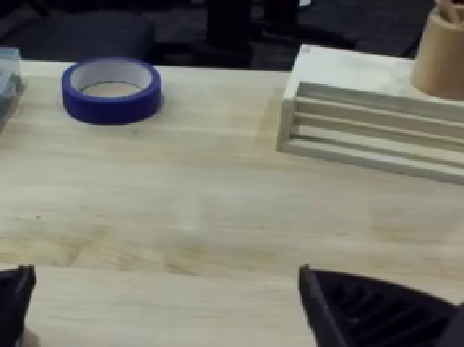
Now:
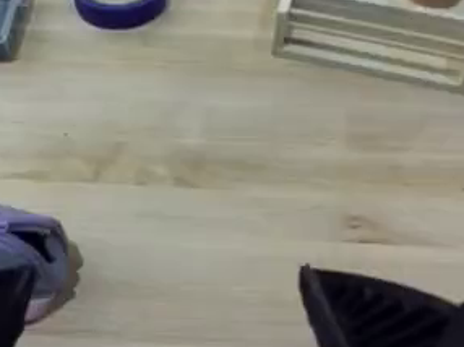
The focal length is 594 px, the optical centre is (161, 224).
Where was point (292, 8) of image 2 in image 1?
[298, 97]
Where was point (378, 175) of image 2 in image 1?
[416, 268]
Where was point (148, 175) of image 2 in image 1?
[134, 261]
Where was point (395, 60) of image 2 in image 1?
[414, 156]
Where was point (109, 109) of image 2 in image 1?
[92, 194]
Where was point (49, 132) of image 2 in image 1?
[19, 214]
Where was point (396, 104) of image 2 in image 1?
[423, 199]
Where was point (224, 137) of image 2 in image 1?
[226, 224]
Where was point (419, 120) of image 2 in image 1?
[452, 214]
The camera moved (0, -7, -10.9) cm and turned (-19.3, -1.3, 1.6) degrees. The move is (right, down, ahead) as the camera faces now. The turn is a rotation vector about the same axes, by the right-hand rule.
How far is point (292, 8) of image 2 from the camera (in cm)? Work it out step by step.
Match in image 1: (298, 97)
Lens distortion: small
Without the rotation = (298, 97) rotated by (19.3, 1.3, -1.6) degrees = (326, -145)
Disparity in y = -145 - 8 = -153 px
Pixels from centre = -145 - 224 = -369 px
Depth = (focal length · move down - pixels from centre · move ahead) / disparity = (594 · (-7) - (-369) · (-10.9)) / (-153) = (-4158 - 4022.1) / (-153) = -8180.1 / (-153) = 53.5 cm
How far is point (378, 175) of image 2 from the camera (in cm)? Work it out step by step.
Match in image 1: (416, 268)
Lens distortion: small
Without the rotation = (416, 268) rotated by (19.3, 1.3, -1.6) degrees = (440, 56)
Disparity in y = 56 - 175 = -119 px
Pixels from centre = 56 - 224 = -168 px
Depth = (focal length · move down - pixels from centre · move ahead) / disparity = (594 · (-7) - (-168) · (-10.9)) / (-119) = (-4158 - 1831.2) / (-119) = -5989.2 / (-119) = 50.3 cm
